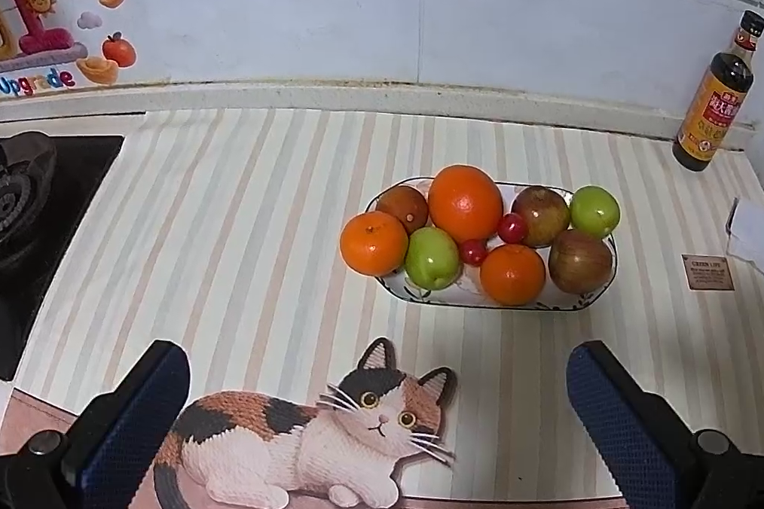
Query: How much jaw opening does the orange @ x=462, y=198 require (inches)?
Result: about 2.9 inches
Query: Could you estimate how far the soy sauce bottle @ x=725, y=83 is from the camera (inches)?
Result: about 17.1 inches
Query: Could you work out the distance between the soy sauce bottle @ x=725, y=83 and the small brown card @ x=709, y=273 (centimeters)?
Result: about 23.6 centimeters
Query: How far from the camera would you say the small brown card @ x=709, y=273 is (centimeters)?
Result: about 44.8 centimeters
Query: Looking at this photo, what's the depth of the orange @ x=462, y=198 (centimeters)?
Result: about 44.0 centimeters
